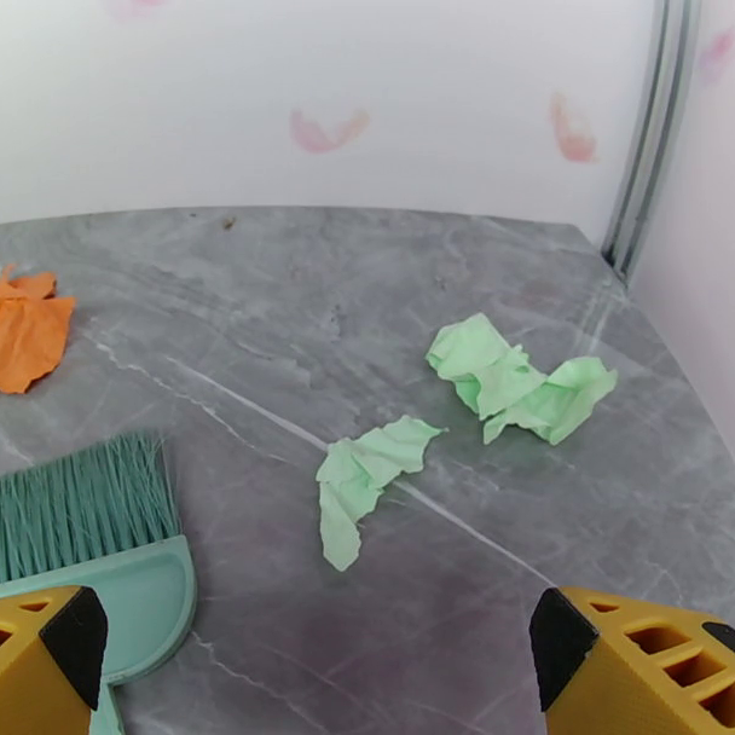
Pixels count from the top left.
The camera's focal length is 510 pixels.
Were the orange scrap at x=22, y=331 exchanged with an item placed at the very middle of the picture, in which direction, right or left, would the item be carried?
left
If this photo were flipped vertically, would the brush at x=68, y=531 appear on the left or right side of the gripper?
left
